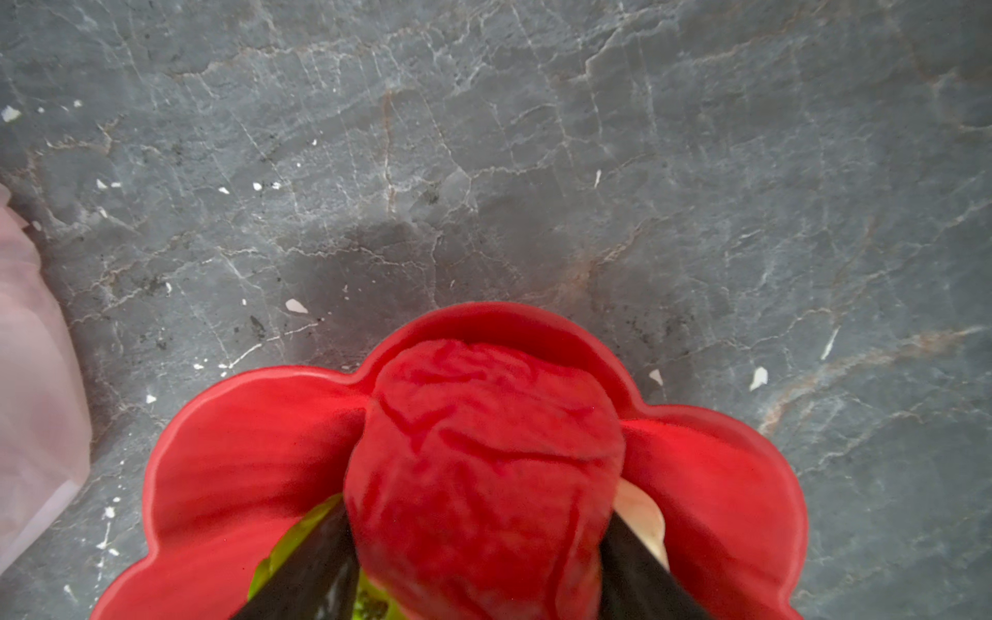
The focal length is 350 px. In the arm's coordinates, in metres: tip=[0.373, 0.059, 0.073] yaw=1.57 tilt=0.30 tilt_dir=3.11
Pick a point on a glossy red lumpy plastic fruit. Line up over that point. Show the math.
Glossy red lumpy plastic fruit: at (487, 457)
Where the gripper would land: (471, 508)
Gap right in the picture ≈ 0.003 m
Gap up in the picture ≈ 0.027 m
Picture right, in the arm's axes = (cos(yaw), sin(yaw)) = (cos(1.57), sin(1.57)) = (0.001, 1.000)
Picture up, in the arm's axes = (-sin(yaw), cos(yaw)) = (-1.000, 0.001)
Move = gap right × picture right + gap up × picture up = 0.003 × (0.001, 1.000) + 0.027 × (-1.000, 0.001) = (-0.027, 0.003) m
New position = tip + move = (0.373, 0.059) + (-0.027, 0.003) = (0.346, 0.062) m
Length of the move = √((-0.027)² + 0.003²) = 0.027 m
Already lined up (within 0.02 m)? 0.027 ≥ 0.02, so no
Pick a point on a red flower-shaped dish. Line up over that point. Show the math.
Red flower-shaped dish: at (252, 450)
Where the gripper would land: (471, 508)
Gap right in the picture ≈ -0.077 m
Gap up in the picture ≈ 0.000 m
Picture right, in the arm's axes = (cos(yaw), sin(yaw)) = (cos(1.57), sin(1.57)) = (0.001, 1.000)
Picture up, in the arm's axes = (-sin(yaw), cos(yaw)) = (-1.000, 0.001)
Move = gap right × picture right + gap up × picture up = -0.077 × (0.001, 1.000) + 0.000 × (-1.000, 0.001) = (0.000, -0.077) m
New position = tip + move = (0.373, 0.059) + (0.000, -0.077) = (0.373, -0.018) m
Length of the move = √(0.000² + (-0.077)²) = 0.077 m
Already lined up (within 0.02 m)? 0.077 ≥ 0.02, so no
